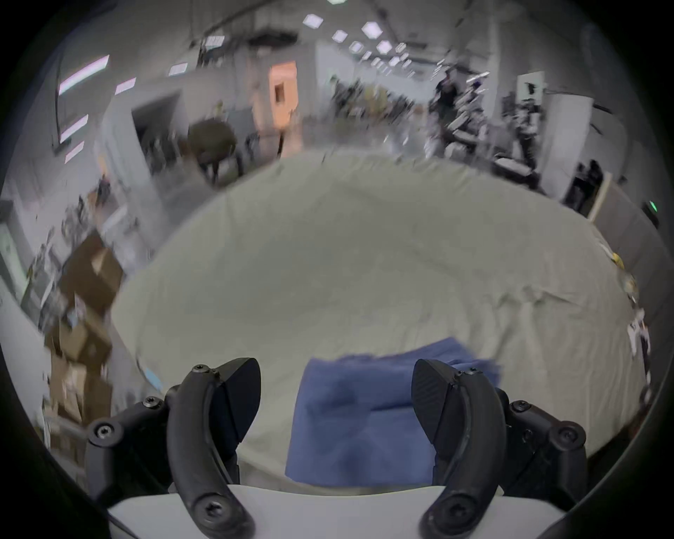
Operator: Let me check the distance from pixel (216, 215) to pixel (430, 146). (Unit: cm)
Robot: Straight line: 404.7 cm.
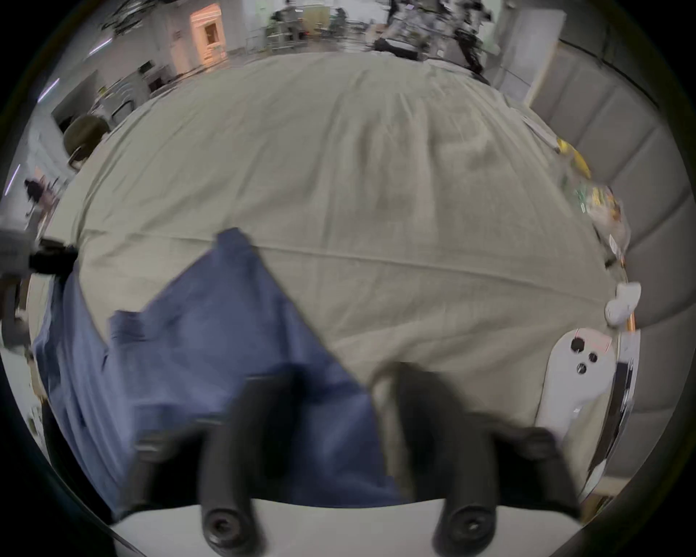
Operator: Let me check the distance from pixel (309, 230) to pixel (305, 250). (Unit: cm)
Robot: Straight line: 1.4 cm.
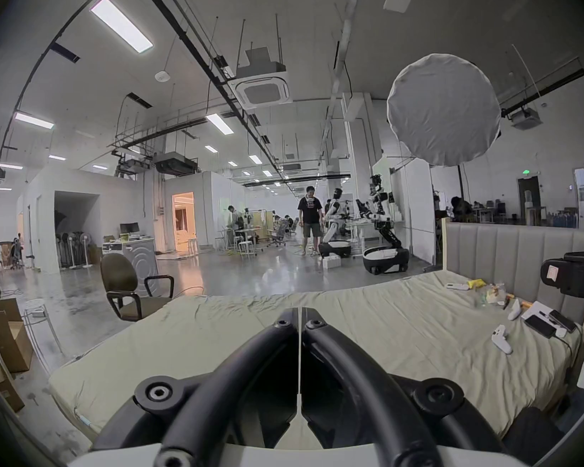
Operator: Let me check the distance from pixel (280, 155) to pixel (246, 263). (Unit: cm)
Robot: Straight line: 552.5 cm.
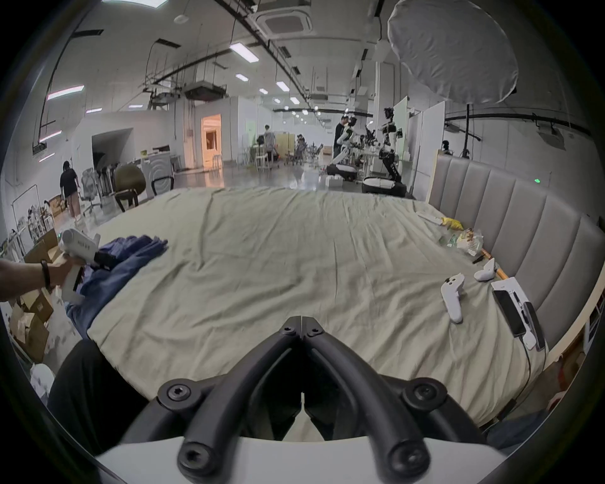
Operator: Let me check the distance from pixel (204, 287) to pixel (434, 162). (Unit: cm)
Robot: Straight line: 134.8 cm.
